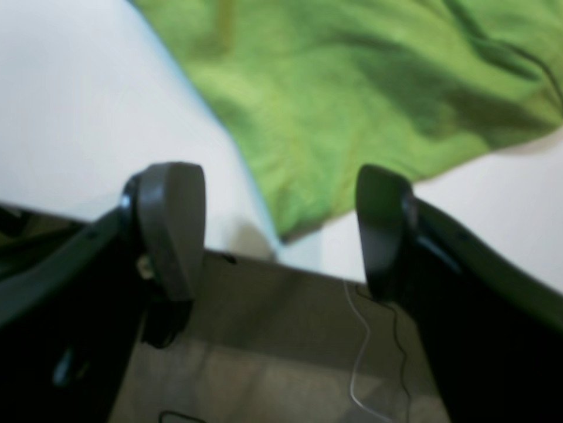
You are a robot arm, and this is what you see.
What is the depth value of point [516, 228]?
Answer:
Roughly 0.142 m from the viewpoint.
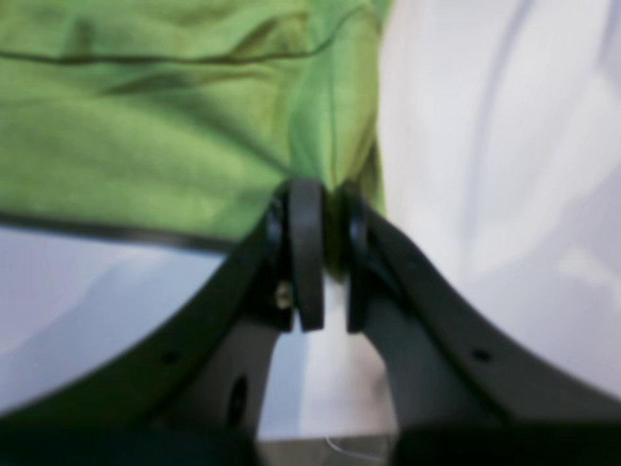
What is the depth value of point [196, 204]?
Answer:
Roughly 0.120 m from the viewpoint.
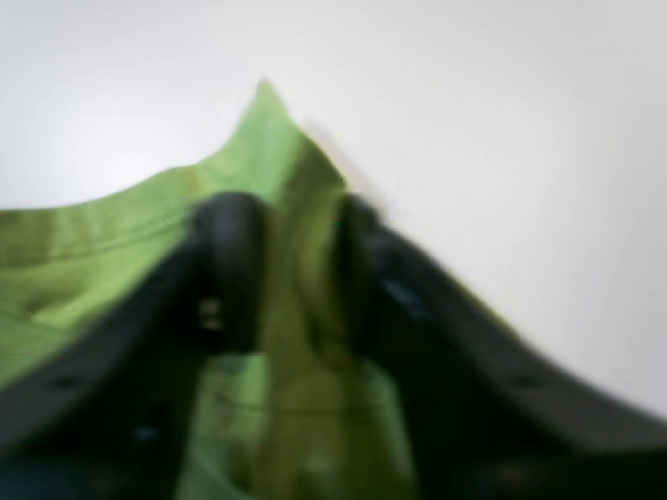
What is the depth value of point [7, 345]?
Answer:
Roughly 0.114 m from the viewpoint.
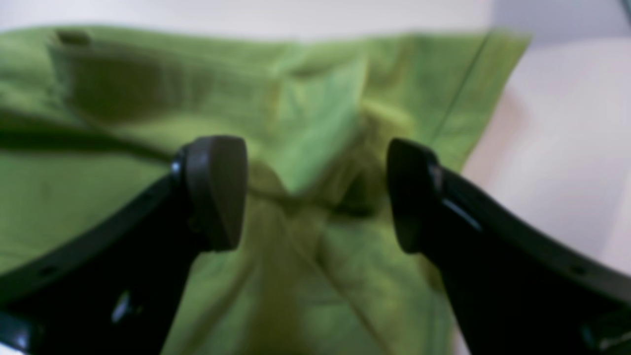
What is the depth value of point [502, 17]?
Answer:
Roughly 0.157 m from the viewpoint.
